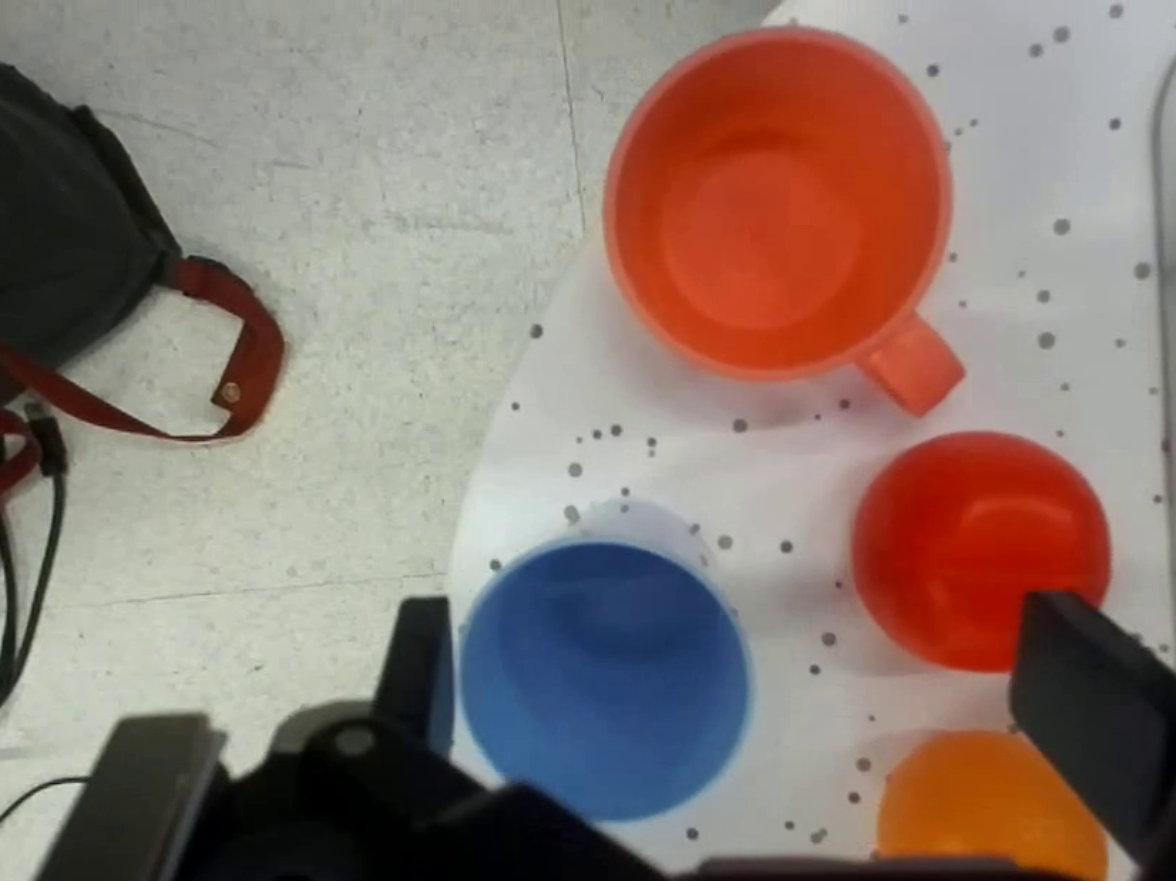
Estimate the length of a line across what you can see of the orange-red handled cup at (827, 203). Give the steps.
True span ≈ 5.7 cm
Edges: (604, 203), (950, 203)
Apparent span = 950 - 604 = 346 px
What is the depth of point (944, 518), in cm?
18.7
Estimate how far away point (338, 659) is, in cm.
83.6
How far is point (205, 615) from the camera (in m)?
0.85
